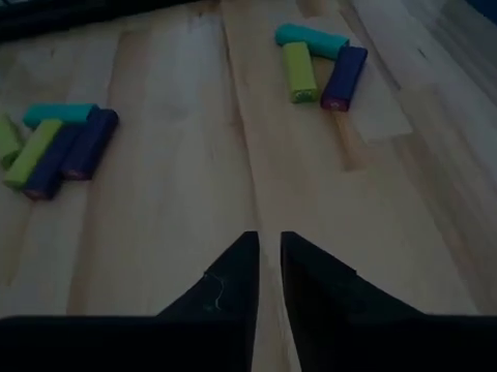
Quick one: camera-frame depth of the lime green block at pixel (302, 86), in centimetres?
29.6 cm
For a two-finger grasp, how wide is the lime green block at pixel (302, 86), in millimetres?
24 mm
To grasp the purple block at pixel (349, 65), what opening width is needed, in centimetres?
2.4 cm
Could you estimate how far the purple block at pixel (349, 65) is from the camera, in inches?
12.0 in
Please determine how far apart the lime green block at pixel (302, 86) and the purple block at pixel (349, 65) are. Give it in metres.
0.050 m
